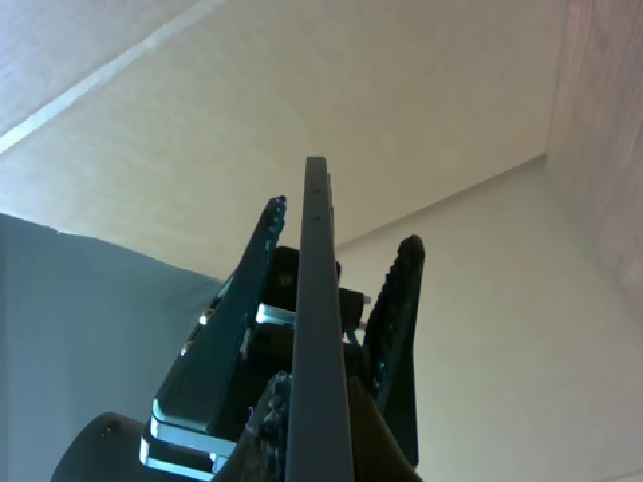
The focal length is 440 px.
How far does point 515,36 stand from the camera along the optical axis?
55.6cm

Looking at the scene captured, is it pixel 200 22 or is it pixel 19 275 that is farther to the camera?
pixel 19 275

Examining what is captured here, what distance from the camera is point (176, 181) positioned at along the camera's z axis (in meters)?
0.624

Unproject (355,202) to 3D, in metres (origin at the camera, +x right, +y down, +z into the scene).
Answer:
(0.067, -0.074, 0.846)

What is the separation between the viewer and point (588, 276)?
912mm

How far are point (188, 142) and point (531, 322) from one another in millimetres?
799

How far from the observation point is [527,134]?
80.3 cm

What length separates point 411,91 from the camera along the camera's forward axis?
0.600 metres

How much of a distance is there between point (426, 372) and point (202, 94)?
2.607 ft

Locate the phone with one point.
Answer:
[314, 268]

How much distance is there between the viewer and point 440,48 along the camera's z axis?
0.540 metres

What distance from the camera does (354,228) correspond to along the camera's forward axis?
963 millimetres

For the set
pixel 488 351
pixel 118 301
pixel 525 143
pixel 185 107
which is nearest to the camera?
pixel 185 107

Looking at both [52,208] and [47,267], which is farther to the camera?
[47,267]

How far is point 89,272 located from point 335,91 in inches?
90.86

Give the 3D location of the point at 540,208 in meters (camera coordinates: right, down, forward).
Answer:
(0.497, -0.074, 0.971)

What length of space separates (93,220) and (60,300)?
6.552ft

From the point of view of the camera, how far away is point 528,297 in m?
0.952
